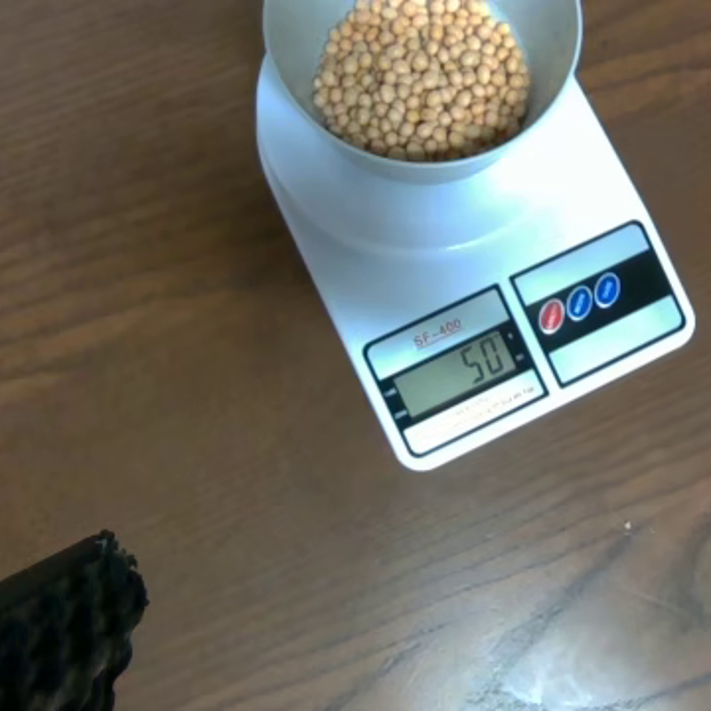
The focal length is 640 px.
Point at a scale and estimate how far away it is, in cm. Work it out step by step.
Pixel: (498, 283)
Edges: (314, 280), (607, 142)
Size in the image = √((607 − 314)² + (280 − 142)²) = 324 px
Real size ≈ 15.0 cm
Distance from the camera = focal length × real size / size in the image = 640 × 15.0 / 324 = 29.6 cm
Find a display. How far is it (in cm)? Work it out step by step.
Pixel: (474, 364)
Edges: (403, 398), (505, 351)
Size in the image = √((505 − 403)² + (398 − 351)²) = 112 px
Real size ≈ 5.0 cm
Distance from the camera = focal length × real size / size in the image = 640 × 5.0 / 112 = 28.6 cm
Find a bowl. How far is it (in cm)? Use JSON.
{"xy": [553, 30], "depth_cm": 25.8}
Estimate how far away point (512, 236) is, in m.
0.291
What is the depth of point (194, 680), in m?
0.277
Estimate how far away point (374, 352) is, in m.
0.281
